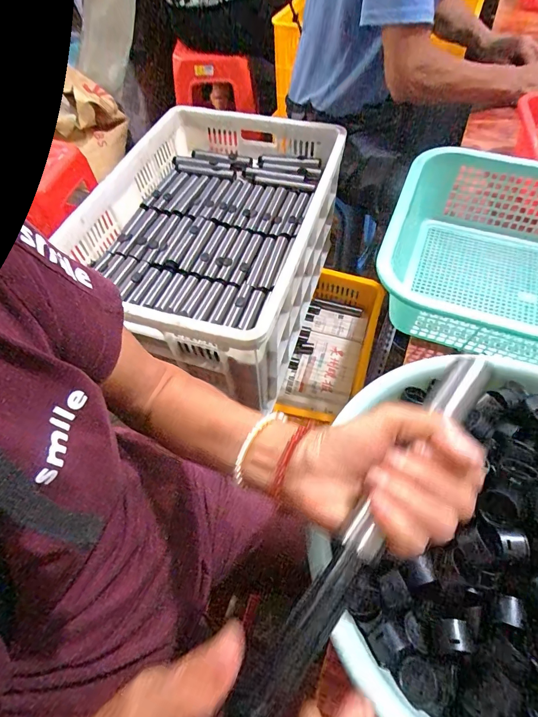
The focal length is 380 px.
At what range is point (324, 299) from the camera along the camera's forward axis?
3.496 feet

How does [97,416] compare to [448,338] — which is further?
[448,338]

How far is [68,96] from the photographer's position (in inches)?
57.41

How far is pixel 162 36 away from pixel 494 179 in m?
1.500

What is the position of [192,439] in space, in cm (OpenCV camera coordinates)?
(-6.3, 6.6, 31.4)

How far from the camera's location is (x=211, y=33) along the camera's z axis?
1328 millimetres

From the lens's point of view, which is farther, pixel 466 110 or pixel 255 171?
pixel 255 171

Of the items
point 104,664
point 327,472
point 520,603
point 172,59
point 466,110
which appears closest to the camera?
point 327,472

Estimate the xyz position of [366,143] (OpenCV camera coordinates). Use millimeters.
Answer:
(228, -499, 894)

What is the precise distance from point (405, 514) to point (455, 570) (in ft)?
0.361

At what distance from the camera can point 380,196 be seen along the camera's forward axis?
972 mm

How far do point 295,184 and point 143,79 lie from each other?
4.017 ft

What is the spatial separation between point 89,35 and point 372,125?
142.3 centimetres

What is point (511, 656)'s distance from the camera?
0.800ft

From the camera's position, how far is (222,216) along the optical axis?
32.00 inches

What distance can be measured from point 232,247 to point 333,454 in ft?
2.037

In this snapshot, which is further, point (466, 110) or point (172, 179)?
point (172, 179)

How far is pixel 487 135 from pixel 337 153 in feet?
0.935

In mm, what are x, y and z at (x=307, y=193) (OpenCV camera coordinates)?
(83, -352, 822)

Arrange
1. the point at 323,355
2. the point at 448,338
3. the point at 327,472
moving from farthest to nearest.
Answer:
the point at 323,355, the point at 448,338, the point at 327,472

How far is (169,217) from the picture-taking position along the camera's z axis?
31.47 inches

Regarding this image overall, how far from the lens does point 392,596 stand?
0.264 meters

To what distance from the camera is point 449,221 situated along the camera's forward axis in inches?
22.91
